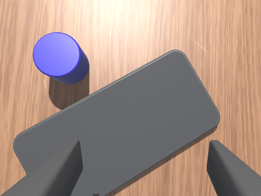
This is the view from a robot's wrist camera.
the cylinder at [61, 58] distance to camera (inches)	4.9
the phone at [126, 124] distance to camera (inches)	5.7
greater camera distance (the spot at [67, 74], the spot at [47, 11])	spot at [47, 11]
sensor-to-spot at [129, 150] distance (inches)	5.6
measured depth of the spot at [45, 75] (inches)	6.1
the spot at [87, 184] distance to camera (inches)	5.5
